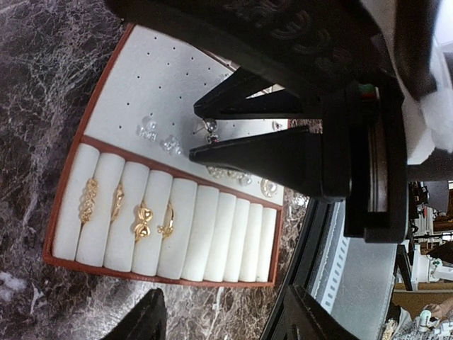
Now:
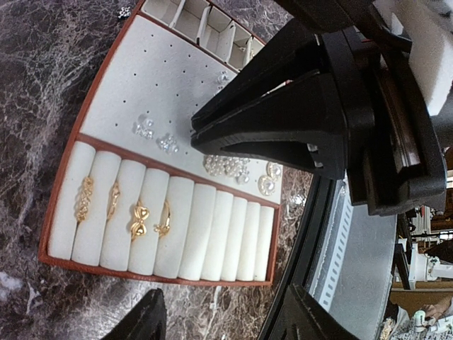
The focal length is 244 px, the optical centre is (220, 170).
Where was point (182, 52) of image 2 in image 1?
[185, 55]
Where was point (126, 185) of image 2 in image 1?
[130, 186]
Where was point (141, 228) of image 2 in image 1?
[144, 229]
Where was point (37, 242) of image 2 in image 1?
[41, 243]
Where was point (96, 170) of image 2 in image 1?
[100, 172]
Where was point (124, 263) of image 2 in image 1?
[127, 264]
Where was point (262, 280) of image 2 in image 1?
[265, 281]
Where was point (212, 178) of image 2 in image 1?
[215, 179]
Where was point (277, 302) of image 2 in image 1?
[280, 303]
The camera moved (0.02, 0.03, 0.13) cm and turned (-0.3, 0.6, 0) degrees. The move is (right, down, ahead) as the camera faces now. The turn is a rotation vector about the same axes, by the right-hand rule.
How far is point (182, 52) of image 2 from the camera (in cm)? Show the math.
Match in image 1: (185, 55)
Lens distortion: too large to triangulate
Depth by eye ≈ 14.6 cm
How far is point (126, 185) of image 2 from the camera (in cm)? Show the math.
Match in image 1: (130, 186)
Lens distortion: too large to triangulate
Depth by eye ≈ 11.5 cm
